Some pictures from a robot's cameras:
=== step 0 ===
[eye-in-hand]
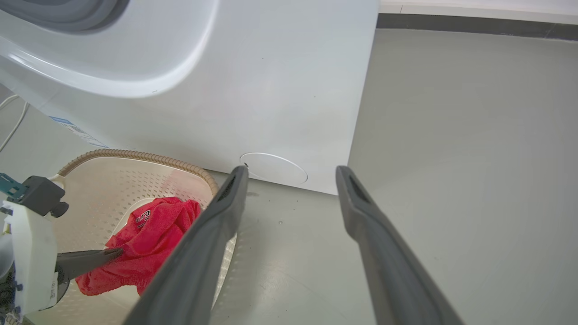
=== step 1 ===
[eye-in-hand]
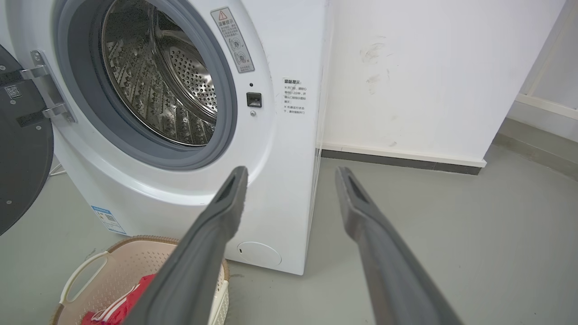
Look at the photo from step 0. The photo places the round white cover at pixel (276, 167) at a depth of 36 centimetres.
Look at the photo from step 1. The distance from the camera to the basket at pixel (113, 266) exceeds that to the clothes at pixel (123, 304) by 7 centimetres.
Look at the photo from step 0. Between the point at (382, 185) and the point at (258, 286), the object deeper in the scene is the point at (382, 185).
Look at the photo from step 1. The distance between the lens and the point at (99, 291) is 46 centimetres.
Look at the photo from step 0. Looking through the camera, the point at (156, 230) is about 34 centimetres away.
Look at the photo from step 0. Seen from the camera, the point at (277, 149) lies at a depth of 30 centimetres.
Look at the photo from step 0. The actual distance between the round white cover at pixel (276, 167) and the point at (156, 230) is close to 21 centimetres.
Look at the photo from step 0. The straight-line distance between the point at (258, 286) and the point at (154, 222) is 20 centimetres.
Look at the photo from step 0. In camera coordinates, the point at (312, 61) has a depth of 17 centimetres.
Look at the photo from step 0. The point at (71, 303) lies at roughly 31 centimetres from the camera.
